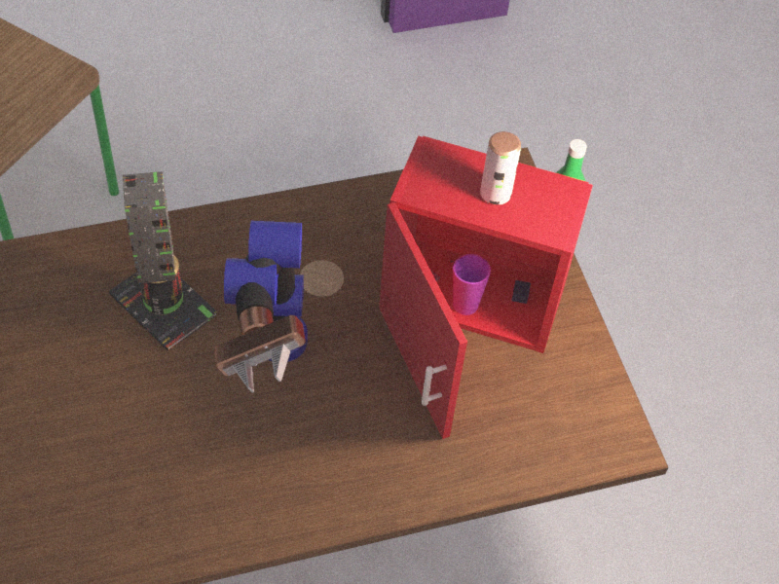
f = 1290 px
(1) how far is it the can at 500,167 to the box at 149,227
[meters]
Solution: 0.59
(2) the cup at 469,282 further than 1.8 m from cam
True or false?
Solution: true
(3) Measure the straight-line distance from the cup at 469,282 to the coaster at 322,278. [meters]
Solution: 0.31
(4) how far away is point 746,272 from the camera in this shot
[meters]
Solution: 3.56
